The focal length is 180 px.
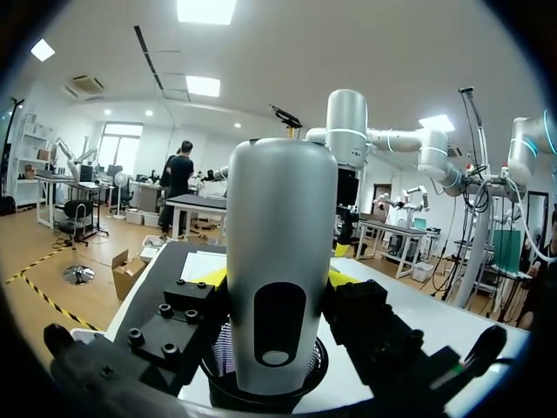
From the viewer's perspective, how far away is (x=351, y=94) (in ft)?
1.126

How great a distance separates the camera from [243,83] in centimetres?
245.1

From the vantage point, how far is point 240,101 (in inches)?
123.20

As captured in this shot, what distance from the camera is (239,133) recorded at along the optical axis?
4.934 meters

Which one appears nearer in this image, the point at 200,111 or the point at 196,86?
the point at 196,86

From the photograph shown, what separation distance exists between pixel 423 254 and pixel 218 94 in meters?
6.022

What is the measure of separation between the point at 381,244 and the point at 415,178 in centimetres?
241.4

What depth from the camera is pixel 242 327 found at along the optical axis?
0.078m

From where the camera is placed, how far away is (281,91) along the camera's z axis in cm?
260.5

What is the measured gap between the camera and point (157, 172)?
14.260 ft

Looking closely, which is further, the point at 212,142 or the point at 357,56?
the point at 212,142

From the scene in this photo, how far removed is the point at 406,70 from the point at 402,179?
4.705 m

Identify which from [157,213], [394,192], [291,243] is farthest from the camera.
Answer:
[394,192]

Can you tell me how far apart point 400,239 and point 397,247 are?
17.8cm

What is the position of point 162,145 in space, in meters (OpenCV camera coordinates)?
(-3.308, -1.639, 4.328)

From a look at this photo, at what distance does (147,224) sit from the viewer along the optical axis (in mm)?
2877

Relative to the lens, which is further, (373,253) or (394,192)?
(394,192)

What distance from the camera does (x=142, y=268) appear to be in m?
1.049

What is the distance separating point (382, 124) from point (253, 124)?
2.918m

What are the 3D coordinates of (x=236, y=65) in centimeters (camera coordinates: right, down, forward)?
(-57.7, -189.7, 197.4)

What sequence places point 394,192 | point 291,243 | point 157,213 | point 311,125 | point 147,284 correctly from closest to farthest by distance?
point 291,243 → point 147,284 → point 157,213 → point 311,125 → point 394,192

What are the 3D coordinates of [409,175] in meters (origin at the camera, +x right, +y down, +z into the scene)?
(4.301, -0.908, 4.868)

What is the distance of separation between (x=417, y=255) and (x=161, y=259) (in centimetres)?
349.5
